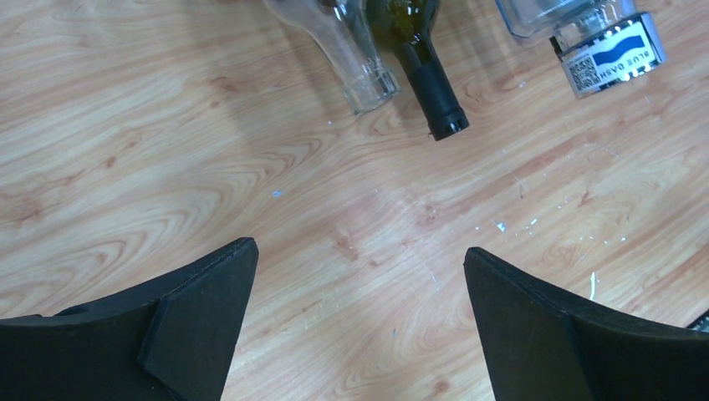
you're the gripper. is the bottle at pixel column 400, row 18 less than 30 cm from your fingertips?
Answer: Yes.
